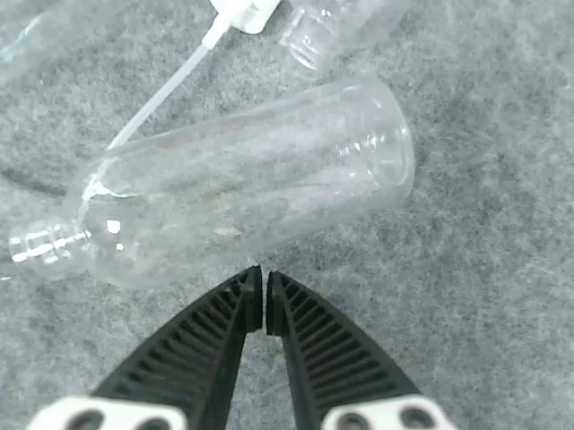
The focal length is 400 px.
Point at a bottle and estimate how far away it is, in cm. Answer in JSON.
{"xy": [243, 192], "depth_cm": 13.5}
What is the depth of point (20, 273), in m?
0.128
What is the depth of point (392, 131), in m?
0.145
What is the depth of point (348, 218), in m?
0.142
